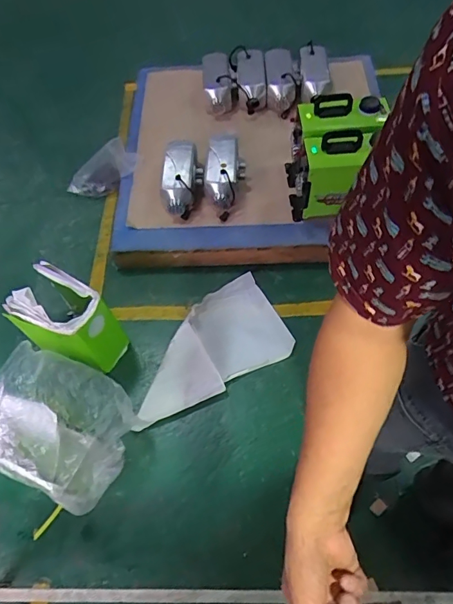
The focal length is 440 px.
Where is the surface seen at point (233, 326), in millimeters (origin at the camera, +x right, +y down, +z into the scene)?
(23, 85, 1530)

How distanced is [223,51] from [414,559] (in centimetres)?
214.7

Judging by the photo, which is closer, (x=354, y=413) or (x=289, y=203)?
(x=354, y=413)

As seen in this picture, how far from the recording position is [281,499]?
1248 millimetres

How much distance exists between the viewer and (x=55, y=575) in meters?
1.175

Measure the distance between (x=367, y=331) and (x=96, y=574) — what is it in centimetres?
114.4

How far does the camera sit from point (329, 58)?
2.028 meters

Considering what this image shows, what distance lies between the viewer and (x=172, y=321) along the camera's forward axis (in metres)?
1.586

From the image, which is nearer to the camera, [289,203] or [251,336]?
[251,336]

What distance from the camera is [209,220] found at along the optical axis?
1.663m

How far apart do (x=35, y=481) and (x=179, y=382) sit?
0.490m

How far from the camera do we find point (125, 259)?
161.0 cm

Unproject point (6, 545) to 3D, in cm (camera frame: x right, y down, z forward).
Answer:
(-62.1, 68.6, 125.1)

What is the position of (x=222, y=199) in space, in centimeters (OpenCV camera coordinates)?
(-1.3, -37.4, 162.8)

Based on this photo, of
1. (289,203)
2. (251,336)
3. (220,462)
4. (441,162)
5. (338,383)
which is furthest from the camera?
(289,203)

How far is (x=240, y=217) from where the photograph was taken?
1660 millimetres

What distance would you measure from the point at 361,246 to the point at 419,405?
0.354 m

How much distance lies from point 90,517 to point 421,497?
0.941m

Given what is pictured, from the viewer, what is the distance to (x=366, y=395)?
0.434 meters

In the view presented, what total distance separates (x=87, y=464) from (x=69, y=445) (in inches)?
2.89

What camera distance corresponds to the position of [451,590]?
1112 millimetres

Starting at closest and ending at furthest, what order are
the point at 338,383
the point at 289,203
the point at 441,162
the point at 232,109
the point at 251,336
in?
the point at 441,162
the point at 338,383
the point at 251,336
the point at 289,203
the point at 232,109

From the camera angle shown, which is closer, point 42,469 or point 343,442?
point 343,442
